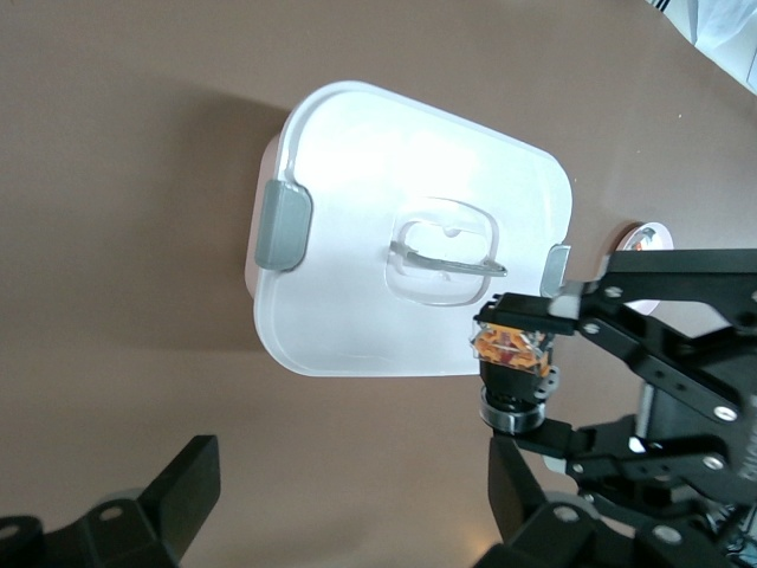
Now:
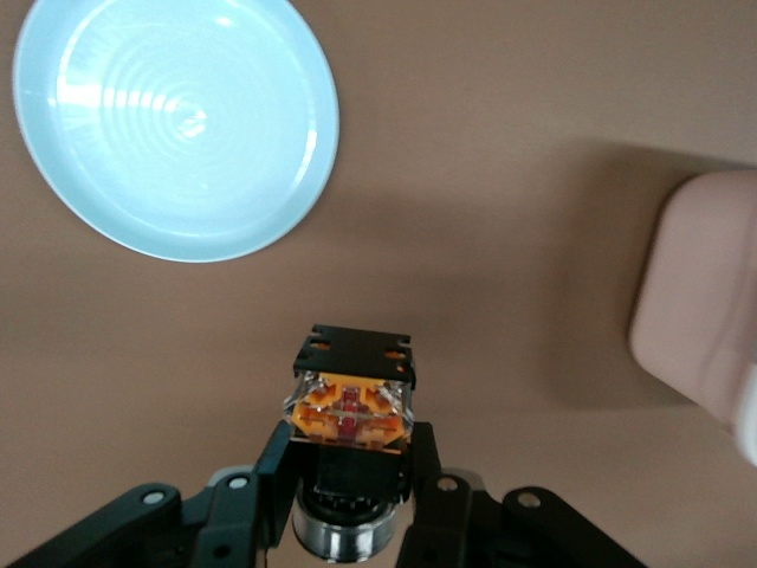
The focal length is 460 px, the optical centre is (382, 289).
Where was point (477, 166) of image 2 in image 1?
[34, 82]
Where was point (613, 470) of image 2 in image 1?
[255, 413]
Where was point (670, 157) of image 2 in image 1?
[269, 111]
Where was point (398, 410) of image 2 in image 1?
moved
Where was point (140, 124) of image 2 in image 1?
out of view
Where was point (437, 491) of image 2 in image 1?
on the gripper
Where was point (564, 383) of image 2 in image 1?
[181, 320]
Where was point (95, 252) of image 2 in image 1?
out of view
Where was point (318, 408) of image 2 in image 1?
moved
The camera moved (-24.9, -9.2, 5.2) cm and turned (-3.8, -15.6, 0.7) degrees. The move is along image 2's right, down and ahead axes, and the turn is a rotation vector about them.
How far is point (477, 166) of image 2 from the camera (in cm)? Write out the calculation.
In image 1: (34, 82)
Lens distortion: small
With the camera's turn undone = (34, 82) rotated by (3.8, 15.6, -0.7) degrees = (192, 81)
Shift in x = 192 − 477 = -285 px
Pixels from centre = 192 − 382 = -190 px
Depth = (focal length × move right − pixels from centre × move ahead) ÷ shift = (460 × (-24.9) − (-190) × 5.2) ÷ (-285) = (-11454 − (-988)) ÷ (-285) = -10466 ÷ (-285) = 36.7 cm
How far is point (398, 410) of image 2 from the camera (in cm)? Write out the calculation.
In image 1: it moved, so can't triangulate
Estimated depth ≈ 12.6 cm
